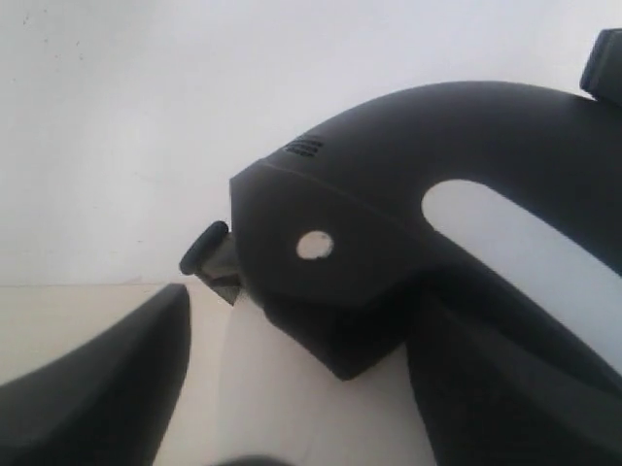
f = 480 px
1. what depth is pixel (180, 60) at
503 mm
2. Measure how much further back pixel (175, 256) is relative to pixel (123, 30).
183 mm
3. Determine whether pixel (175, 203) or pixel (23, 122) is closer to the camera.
pixel (23, 122)
